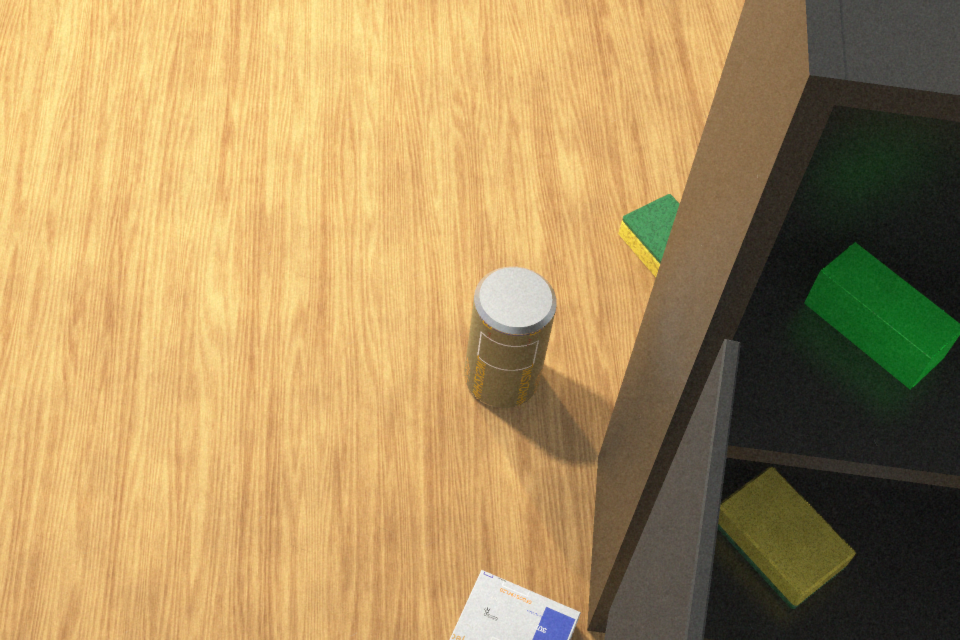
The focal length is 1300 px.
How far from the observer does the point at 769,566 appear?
3.316ft

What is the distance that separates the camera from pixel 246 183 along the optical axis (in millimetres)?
1231

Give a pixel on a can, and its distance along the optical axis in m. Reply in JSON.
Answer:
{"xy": [509, 336], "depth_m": 1.020}

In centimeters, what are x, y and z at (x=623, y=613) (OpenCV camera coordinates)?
(9.0, 18.4, 81.5)

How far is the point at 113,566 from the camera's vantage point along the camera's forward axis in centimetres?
100.8

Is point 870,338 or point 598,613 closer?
point 870,338

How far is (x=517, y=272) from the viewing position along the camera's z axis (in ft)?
3.43

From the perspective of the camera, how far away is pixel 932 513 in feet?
3.52

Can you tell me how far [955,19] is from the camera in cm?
53.9

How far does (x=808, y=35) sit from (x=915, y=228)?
1.063 ft

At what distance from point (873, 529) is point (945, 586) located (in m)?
0.07

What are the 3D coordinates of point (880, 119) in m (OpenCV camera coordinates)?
(0.227, -0.114, 0.739)

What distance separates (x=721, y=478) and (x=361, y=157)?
74.7cm

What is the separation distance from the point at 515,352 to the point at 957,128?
1.339 feet

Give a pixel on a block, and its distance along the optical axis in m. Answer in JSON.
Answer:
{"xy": [883, 315], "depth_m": 0.773}

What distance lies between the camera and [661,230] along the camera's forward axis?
1.20 metres

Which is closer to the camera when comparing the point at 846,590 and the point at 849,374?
the point at 849,374

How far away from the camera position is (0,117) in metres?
1.25

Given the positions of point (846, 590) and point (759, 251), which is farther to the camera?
point (846, 590)
